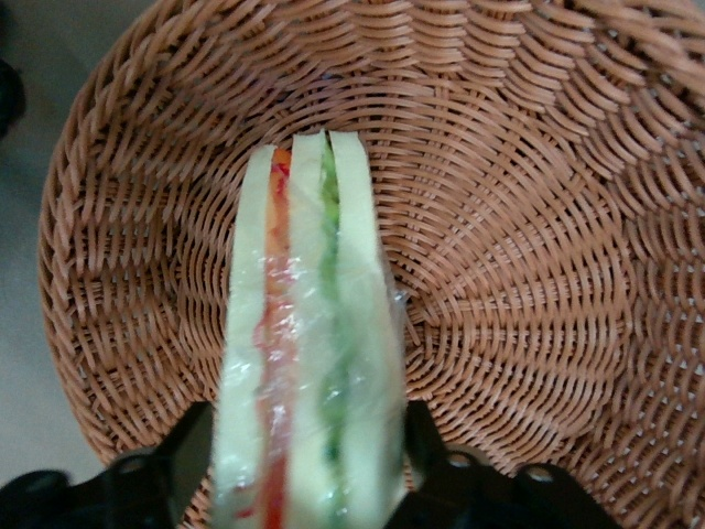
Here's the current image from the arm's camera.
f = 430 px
Q1. Find the distance between the surface at column 511, row 269 and the camera. Roughly is fine.
A1. 187 millimetres

Q2. Give me the depth of the surface at column 388, row 305. Roughly is fine.
A2. 132 millimetres

Q3. Relative to the camera, is the surface at column 118, row 180 nearer than the surface at column 658, row 154? Reply YES or NO.
A3. NO

Q4. Depth to the surface at column 530, row 81, please. Roughly is fine.
A4. 155 millimetres

Q5. Which of the surface at column 678, row 78 and the surface at column 72, row 123 is the camera farther from?
A5. the surface at column 72, row 123

